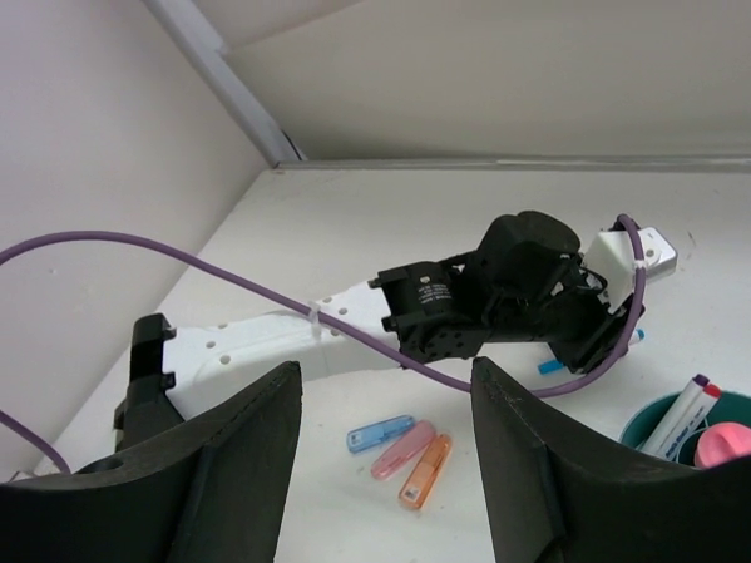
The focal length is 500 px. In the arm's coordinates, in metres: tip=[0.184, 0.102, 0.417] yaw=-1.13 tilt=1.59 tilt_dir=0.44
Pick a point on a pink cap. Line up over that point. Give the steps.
Pink cap: pixel (725, 441)
Going straight down, the gripper lands: below the image
Offset right in the image ≈ 0.143 m
Offset up in the image ≈ 0.061 m
Image right, in the arm's axes = (cos(yaw), sin(yaw)) = (cos(-1.13), sin(-1.13)) = (0.427, -0.904)
Image up, in the arm's axes = (-sin(yaw), cos(yaw)) = (0.904, 0.427)
Move = offset right × image right + offset up × image up = 0.143 × (0.427, -0.904) + 0.061 × (0.904, 0.427) = (0.116, -0.103) m
New position = tip + move = (0.184, 0.102) + (0.116, -0.103) = (0.300, -0.001) m
Distance to move = √(0.116² + (-0.103)²) = 0.155 m
Already lined up (within 0.02 m)? 0.155 ≥ 0.02, so no
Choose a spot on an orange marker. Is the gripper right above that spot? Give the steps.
Orange marker: pixel (416, 489)
Going straight down, the gripper lands: below the image
Offset right in the image ≈ -0.120 m
Offset up in the image ≈ 0.115 m
Image right, in the arm's axes = (cos(yaw), sin(yaw)) = (cos(-1.13), sin(-1.13)) = (0.427, -0.904)
Image up, in the arm's axes = (-sin(yaw), cos(yaw)) = (0.904, 0.427)
Move = offset right × image right + offset up × image up = -0.120 × (0.427, -0.904) + 0.115 × (0.904, 0.427) = (0.053, 0.158) m
New position = tip + move = (0.184, 0.102) + (0.053, 0.158) = (0.237, 0.260) m
Distance to move = √(0.053² + 0.158²) = 0.167 m
Lined up (within 0.02 m)? 0.167 ≥ 0.02, so no
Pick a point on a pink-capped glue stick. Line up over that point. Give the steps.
Pink-capped glue stick: pixel (419, 438)
Going straight down, the gripper lands: below the image
Offset right in the image ≈ -0.115 m
Offset up in the image ≈ 0.173 m
Image right, in the arm's axes = (cos(yaw), sin(yaw)) = (cos(-1.13), sin(-1.13)) = (0.427, -0.904)
Image up, in the arm's axes = (-sin(yaw), cos(yaw)) = (0.904, 0.427)
Move = offset right × image right + offset up × image up = -0.115 × (0.427, -0.904) + 0.173 × (0.904, 0.427) = (0.107, 0.178) m
New position = tip + move = (0.184, 0.102) + (0.107, 0.178) = (0.291, 0.280) m
Distance to move = √(0.107² + 0.178²) = 0.208 m
Already lined up (within 0.02 m)? 0.208 ≥ 0.02, so no
